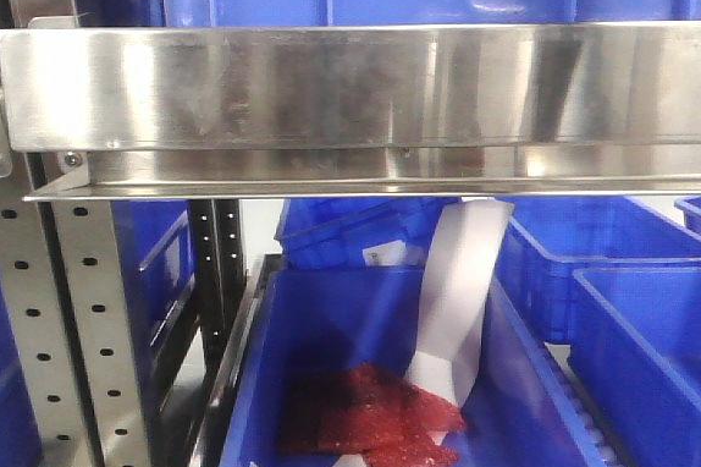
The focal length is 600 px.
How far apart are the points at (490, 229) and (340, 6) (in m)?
0.642
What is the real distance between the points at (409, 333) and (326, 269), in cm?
17.1
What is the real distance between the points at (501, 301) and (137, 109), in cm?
65.5
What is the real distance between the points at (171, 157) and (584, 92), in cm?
25.3
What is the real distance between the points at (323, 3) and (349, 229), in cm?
65.7
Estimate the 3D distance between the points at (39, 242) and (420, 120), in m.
0.361
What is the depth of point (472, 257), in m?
0.918
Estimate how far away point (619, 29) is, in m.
0.338
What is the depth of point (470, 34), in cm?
33.8
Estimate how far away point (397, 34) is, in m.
0.338
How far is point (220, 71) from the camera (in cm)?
34.3
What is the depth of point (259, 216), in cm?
216.1
